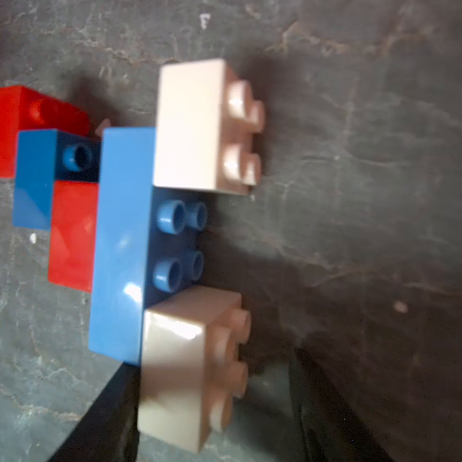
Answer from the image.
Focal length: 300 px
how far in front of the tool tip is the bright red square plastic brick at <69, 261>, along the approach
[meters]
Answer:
Approximately 0.020 meters.
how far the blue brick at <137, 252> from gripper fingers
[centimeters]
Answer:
About 4.4 centimeters straight-line.
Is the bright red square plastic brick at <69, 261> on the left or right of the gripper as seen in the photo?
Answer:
Left, that's it.
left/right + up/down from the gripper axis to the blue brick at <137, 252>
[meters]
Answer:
Shift 0.022 meters to the left and 0.038 meters up.
